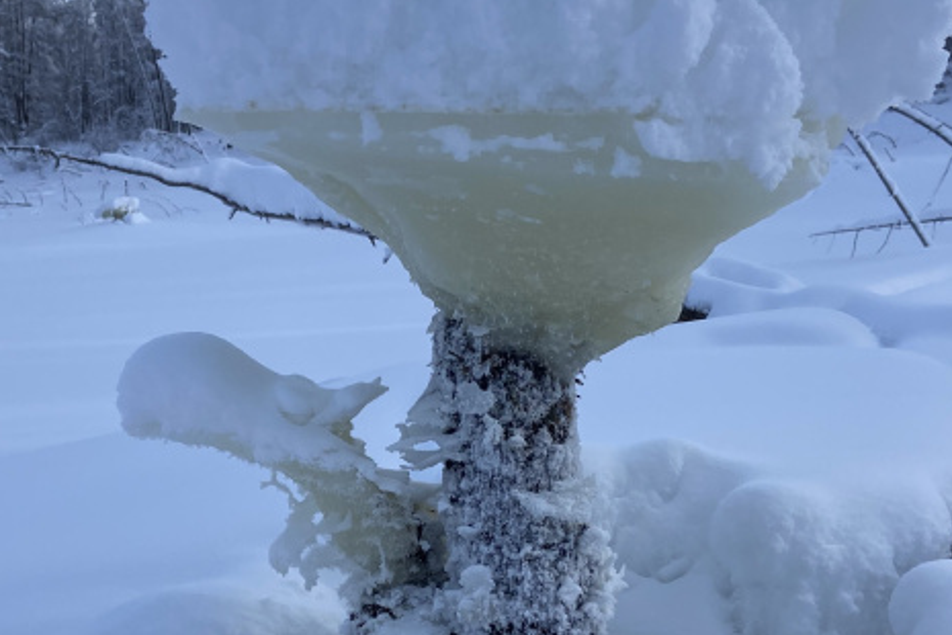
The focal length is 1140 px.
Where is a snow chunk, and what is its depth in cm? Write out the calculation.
Position in the image: (238, 404)
Edges: (121, 377), (363, 453)
Span in pixels = sqrt((363 - 121)^2 + (453 - 377)^2) = 254 px
Physical span: about 32.3 cm
Distance = focal length * physical span / span in pixels = 1140 * 32.3 / 254 = 145.0 cm
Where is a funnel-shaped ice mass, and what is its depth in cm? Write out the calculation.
Position in the image: (518, 216)
Edges: (193, 117), (709, 252)
Span in pixels = sqrt((709 - 193)^2 + (252 - 117)^2) = 533 px
Physical span: about 55.7 cm
Distance = focal length * physical span / span in pixels = 1140 * 55.7 / 533 = 119.1 cm
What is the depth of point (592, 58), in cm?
103.0
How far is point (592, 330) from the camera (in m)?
1.318
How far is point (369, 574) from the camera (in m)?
1.515
